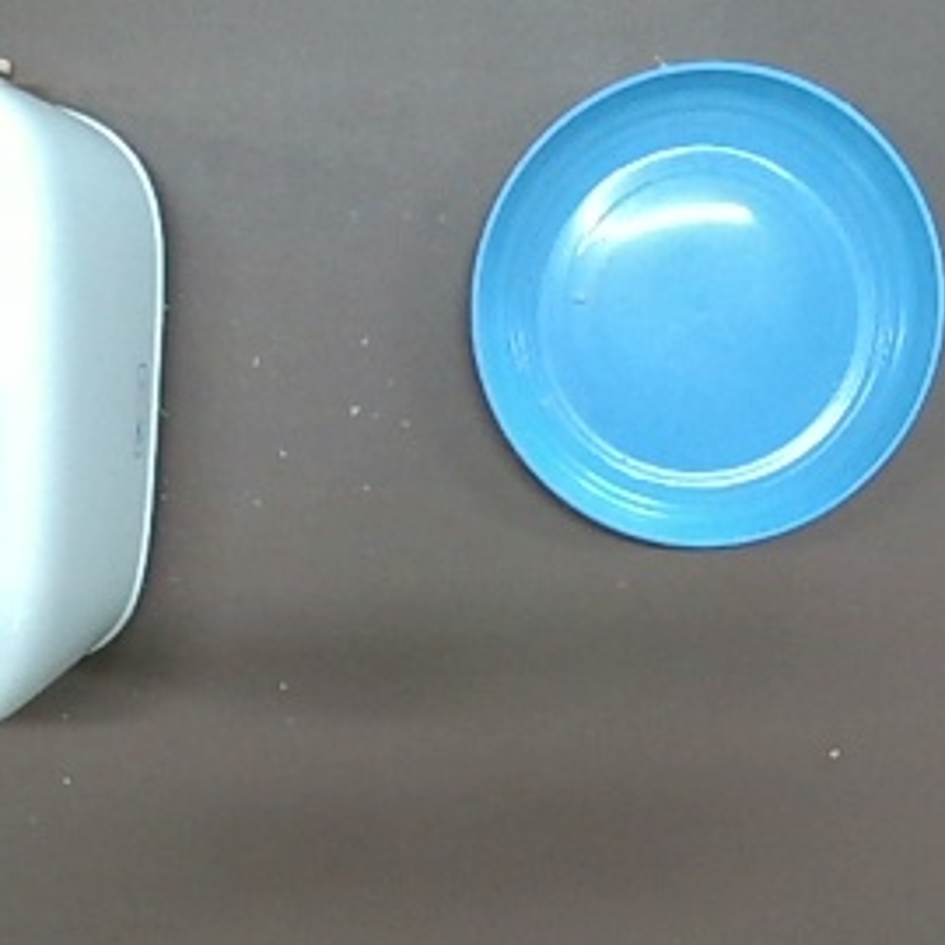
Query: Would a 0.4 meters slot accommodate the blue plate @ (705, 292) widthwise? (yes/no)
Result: Yes.
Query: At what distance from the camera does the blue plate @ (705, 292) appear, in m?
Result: 0.581 meters.
